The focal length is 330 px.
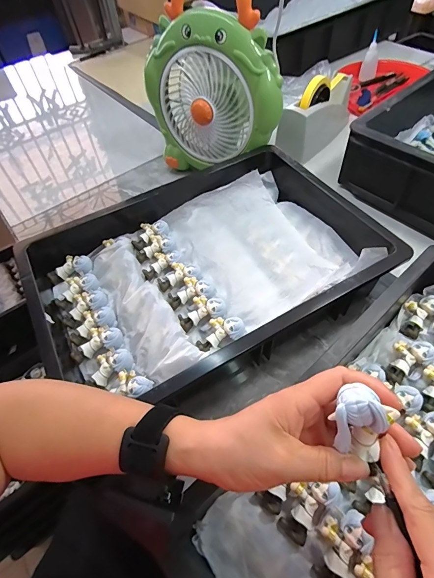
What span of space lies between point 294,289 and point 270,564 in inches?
11.73

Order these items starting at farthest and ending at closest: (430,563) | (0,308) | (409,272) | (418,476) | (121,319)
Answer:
(0,308)
(121,319)
(409,272)
(418,476)
(430,563)

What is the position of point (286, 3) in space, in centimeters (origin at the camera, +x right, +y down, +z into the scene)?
(25.2, -102.7, 117.2)

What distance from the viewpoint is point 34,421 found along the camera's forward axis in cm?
26.2

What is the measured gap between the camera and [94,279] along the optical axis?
19.15 inches

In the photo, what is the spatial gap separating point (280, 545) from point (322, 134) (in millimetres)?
699

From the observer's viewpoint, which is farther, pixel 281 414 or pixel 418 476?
pixel 418 476

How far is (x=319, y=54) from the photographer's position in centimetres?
90.1

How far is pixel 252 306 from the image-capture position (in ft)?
1.44

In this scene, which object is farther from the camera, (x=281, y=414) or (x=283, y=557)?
(x=283, y=557)

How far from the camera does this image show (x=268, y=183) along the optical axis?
0.58 m

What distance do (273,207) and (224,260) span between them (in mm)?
135

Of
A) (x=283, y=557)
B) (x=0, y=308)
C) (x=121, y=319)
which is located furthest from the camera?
(x=0, y=308)

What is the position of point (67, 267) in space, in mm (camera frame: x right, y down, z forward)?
(-232, -33, 508)

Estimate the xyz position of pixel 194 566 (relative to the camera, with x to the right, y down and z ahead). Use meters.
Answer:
(-0.019, 0.227, 0.266)

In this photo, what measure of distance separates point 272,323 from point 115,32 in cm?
142.8

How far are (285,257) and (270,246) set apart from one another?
0.03 metres

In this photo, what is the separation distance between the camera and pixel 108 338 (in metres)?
0.41

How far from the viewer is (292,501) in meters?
0.31

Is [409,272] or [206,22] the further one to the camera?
[206,22]

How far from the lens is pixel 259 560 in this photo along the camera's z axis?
28.5cm

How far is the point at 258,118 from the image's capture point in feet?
1.73

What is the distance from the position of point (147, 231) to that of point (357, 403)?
41.4 cm
